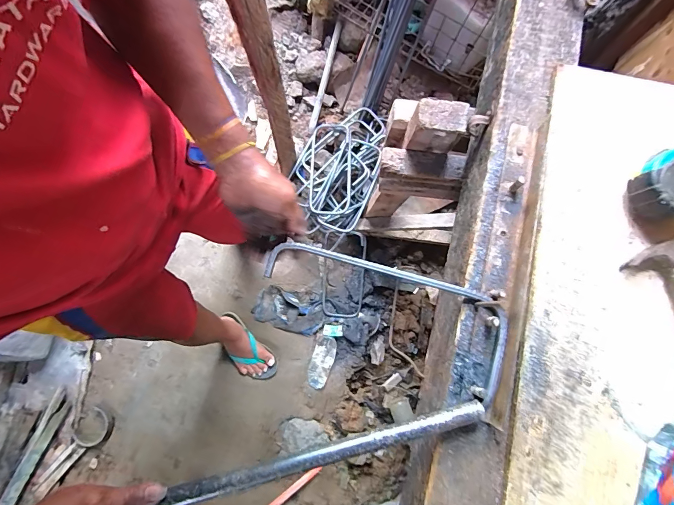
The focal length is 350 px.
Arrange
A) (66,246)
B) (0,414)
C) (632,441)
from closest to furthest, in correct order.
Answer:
(66,246)
(632,441)
(0,414)

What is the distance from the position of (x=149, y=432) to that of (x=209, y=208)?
927mm

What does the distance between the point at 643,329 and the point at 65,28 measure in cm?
61.0

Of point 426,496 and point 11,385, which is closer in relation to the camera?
point 426,496

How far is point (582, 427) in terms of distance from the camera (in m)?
0.40

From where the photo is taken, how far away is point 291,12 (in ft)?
4.30

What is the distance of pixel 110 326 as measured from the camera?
55.2cm

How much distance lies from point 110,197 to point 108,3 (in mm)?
169

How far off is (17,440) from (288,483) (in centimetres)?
86.2

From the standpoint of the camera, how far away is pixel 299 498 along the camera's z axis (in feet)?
3.64

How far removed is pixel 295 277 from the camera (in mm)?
1243

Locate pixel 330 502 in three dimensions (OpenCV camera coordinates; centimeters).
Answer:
(-2.0, 80.5, 112.0)

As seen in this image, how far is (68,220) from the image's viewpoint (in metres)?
0.27

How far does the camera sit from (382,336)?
1.27m

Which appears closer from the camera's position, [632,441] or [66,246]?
[66,246]

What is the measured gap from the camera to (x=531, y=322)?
1.369 feet

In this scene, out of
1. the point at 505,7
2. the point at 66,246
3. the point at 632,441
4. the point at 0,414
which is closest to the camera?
the point at 66,246

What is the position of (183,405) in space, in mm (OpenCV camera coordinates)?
(-508, 508, 1151)

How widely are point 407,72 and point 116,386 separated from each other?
1537 mm

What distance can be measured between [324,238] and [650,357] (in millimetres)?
941

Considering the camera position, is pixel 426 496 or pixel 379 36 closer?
pixel 426 496

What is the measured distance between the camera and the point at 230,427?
112.4cm

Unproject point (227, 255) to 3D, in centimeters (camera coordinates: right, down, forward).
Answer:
(-39.7, 1.0, 125.8)
